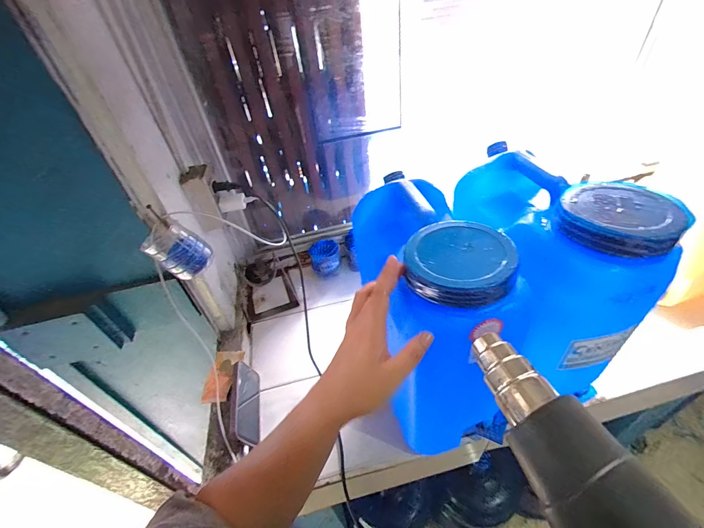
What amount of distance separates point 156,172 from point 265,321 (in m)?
0.446

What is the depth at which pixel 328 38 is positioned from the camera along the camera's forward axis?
0.697 meters

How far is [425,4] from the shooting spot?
670mm

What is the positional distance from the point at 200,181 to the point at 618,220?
2.277 ft

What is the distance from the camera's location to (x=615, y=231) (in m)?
0.348

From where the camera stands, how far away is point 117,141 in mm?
484

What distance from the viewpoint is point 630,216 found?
1.171 feet

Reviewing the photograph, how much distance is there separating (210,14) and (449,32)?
52.6 centimetres

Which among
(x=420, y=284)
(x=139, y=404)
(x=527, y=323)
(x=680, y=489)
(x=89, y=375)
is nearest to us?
(x=420, y=284)

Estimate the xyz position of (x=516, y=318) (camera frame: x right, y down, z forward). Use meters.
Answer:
(0.234, 0.078, 0.455)

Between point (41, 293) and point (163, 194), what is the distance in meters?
0.458

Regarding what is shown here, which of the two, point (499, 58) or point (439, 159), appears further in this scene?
point (439, 159)

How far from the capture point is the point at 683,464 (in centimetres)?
118.1

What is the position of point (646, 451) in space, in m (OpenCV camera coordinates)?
(1.103, 0.701, 1.198)

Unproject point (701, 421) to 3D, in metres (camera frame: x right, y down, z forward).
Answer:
(1.374, 0.621, 1.258)

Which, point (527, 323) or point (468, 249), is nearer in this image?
point (468, 249)

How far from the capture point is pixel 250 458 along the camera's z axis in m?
0.338

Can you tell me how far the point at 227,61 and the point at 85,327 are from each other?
678 millimetres

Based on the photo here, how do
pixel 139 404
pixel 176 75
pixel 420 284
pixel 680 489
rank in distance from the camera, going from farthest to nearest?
pixel 680 489 → pixel 139 404 → pixel 176 75 → pixel 420 284

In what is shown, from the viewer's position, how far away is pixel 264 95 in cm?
89.7

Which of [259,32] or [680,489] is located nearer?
[259,32]

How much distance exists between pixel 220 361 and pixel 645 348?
0.932 m

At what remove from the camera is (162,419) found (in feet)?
3.074
